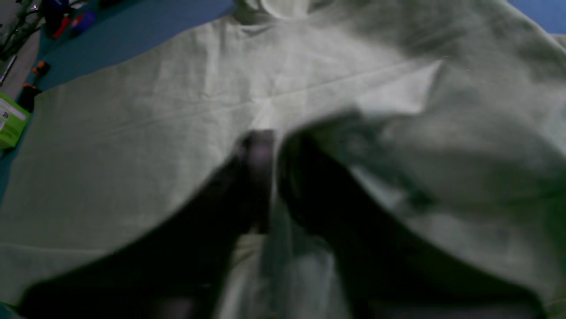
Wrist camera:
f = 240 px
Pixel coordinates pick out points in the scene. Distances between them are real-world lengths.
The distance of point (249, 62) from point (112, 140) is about 8 in.
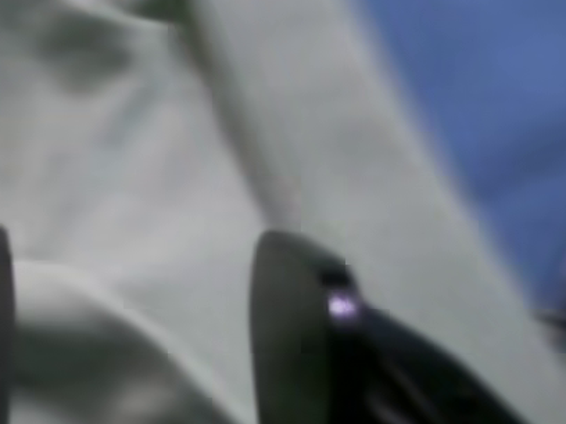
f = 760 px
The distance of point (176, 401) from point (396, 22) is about 5 in.
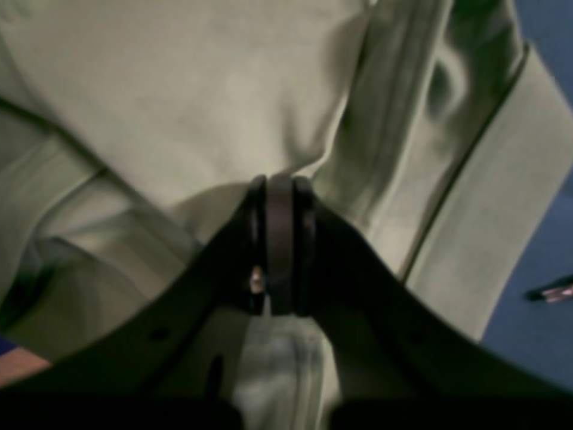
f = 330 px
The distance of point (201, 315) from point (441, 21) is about 5 in.
